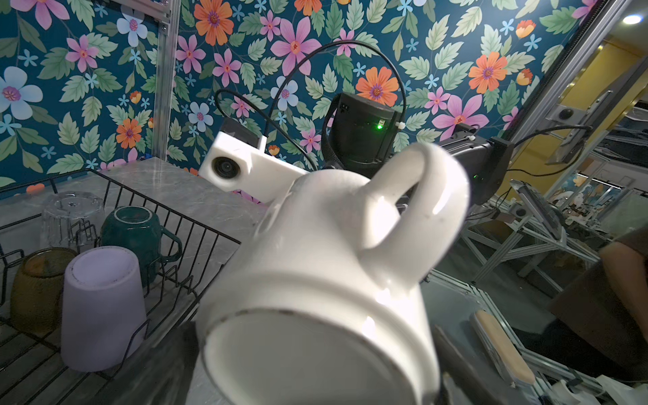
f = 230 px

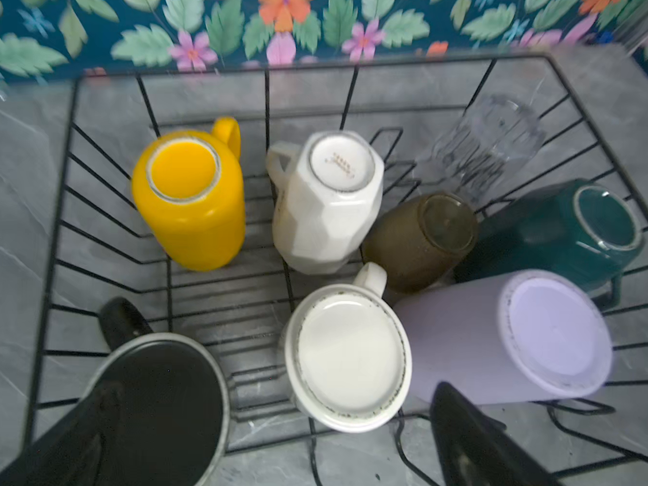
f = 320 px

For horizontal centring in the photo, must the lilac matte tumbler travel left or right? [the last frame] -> left
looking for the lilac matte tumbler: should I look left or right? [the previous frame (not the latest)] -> left
